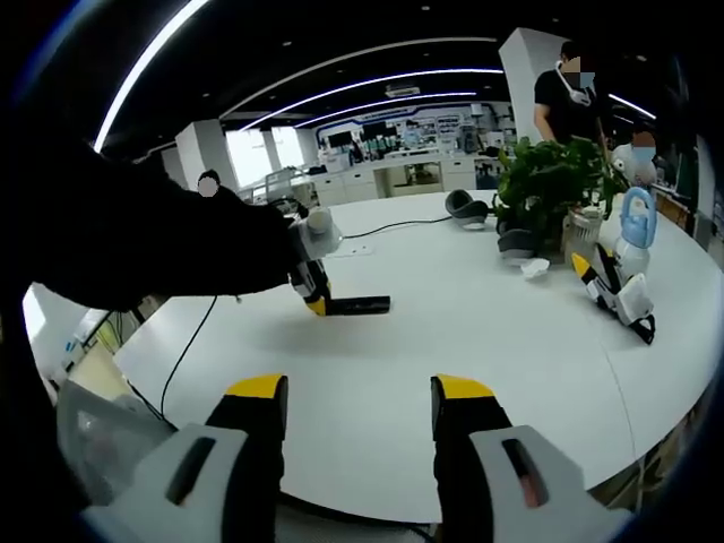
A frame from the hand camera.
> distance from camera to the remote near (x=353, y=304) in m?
0.446
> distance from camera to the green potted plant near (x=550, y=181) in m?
0.360
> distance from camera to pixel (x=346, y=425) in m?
0.251
